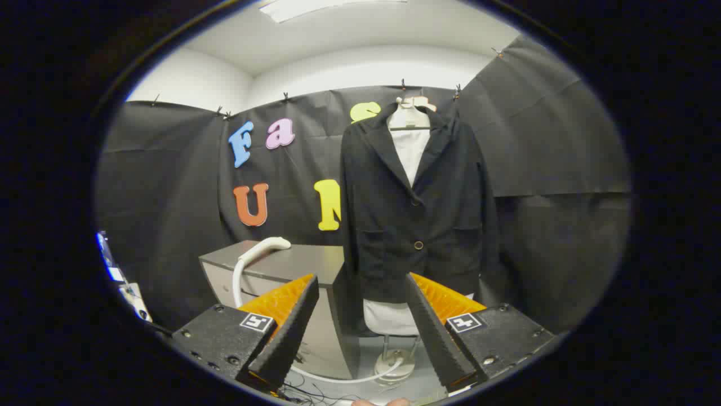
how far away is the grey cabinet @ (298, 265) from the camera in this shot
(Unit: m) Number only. 0.475
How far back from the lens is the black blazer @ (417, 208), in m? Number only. 0.414
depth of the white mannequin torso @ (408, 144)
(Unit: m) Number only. 0.433
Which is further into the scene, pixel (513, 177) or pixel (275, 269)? pixel (513, 177)
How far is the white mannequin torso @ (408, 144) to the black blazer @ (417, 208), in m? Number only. 0.192
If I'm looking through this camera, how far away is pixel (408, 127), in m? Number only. 0.435
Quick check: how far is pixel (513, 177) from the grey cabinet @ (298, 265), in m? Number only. 0.826
